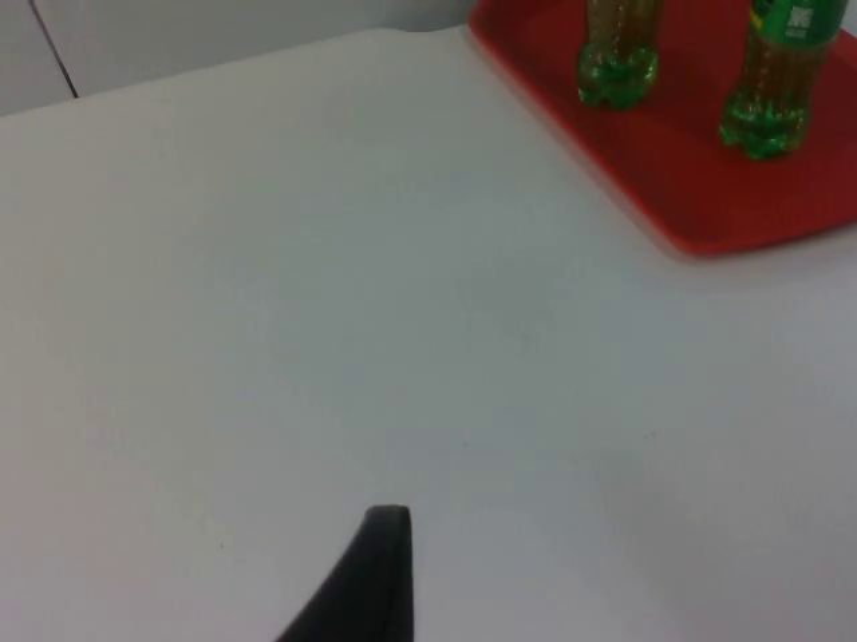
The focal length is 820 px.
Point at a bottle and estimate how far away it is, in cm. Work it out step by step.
Location: (617, 59)
Edges: (580, 49), (656, 55)
Span in pixels = √((656 - 580)² + (55 - 49)²) = 76 px
Real span ≈ 5.7 cm
Depth = focal length · real span / span in pixels = 820 · 5.7 / 76 = 61.5 cm
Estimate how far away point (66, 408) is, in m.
0.492
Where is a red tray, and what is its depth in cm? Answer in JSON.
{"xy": [715, 201], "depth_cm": 56.8}
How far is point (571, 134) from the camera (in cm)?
61.9
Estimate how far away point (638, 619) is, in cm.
39.2
